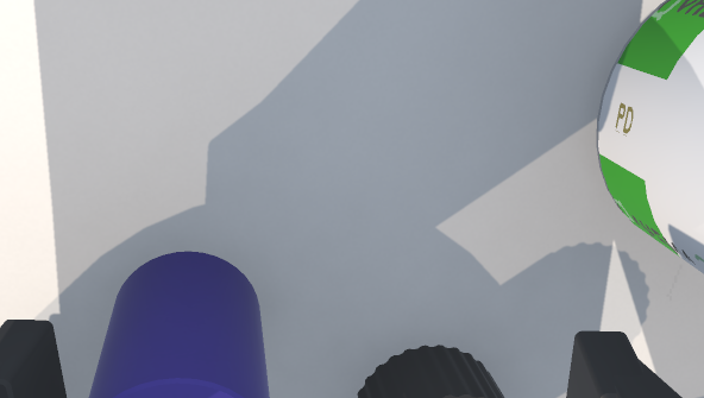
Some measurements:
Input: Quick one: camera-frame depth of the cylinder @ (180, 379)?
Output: 9.8 centimetres
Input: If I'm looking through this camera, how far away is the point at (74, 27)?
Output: 12.1 centimetres
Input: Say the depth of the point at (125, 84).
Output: 12.5 centimetres
